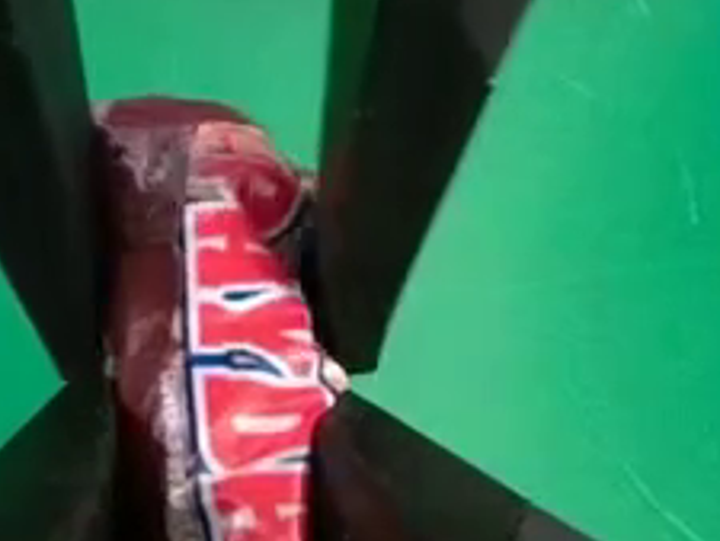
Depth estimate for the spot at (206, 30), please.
26.8 centimeters
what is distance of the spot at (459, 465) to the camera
8.7 centimeters
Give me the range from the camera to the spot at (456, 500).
8.0 centimeters
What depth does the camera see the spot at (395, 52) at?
8.6 centimeters
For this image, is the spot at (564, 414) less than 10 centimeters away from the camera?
No
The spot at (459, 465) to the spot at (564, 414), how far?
16.7 centimeters
